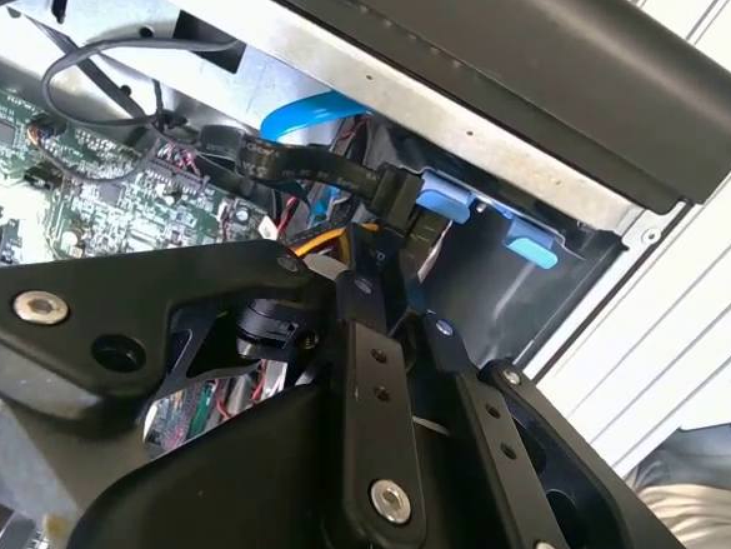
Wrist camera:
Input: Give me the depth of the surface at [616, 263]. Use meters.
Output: 0.145
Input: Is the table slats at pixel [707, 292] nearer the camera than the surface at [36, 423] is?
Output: nope
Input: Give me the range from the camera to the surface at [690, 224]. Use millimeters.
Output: 335
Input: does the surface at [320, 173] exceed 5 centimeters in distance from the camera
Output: yep
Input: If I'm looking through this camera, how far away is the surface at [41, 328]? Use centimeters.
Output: 6.5
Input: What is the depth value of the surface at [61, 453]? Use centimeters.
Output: 6.2
